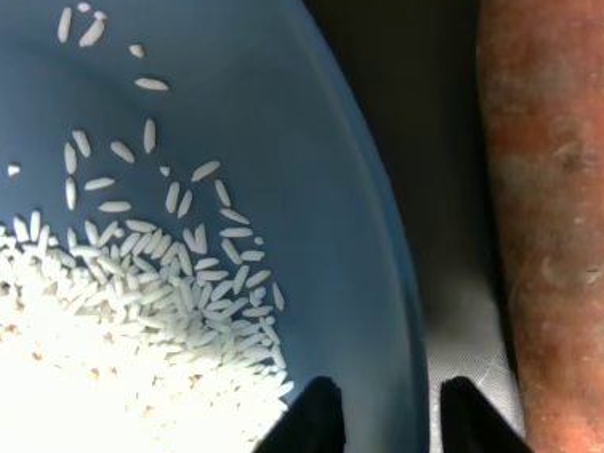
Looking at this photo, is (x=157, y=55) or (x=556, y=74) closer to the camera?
(x=556, y=74)

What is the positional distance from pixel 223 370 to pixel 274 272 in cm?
2.6

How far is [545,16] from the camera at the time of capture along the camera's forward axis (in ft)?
0.24

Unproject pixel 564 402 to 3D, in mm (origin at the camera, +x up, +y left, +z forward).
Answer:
(-33, -49, 91)

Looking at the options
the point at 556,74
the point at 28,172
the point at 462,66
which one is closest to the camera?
the point at 556,74

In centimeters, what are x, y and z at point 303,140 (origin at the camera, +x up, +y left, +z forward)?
(1.7, -0.1, 10.6)

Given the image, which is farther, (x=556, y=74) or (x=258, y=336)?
(x=258, y=336)

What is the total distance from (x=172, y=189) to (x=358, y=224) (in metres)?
0.04

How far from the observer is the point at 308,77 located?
103mm

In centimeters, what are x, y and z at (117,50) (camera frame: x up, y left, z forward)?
(3.6, 3.7, 11.2)

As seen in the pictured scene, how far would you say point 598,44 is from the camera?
71mm

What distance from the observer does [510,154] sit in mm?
83

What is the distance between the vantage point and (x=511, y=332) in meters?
0.10

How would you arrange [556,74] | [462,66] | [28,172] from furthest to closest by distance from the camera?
[28,172], [462,66], [556,74]

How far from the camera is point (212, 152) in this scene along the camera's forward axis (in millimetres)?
113

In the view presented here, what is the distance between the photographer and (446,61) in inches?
3.99

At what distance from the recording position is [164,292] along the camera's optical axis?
0.395 ft

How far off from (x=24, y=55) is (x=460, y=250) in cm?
9.9

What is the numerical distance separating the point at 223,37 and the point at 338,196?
0.126 feet

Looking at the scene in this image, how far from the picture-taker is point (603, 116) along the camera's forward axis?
74 mm

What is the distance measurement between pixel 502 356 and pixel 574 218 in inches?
1.74

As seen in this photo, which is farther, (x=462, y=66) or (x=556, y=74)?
(x=462, y=66)
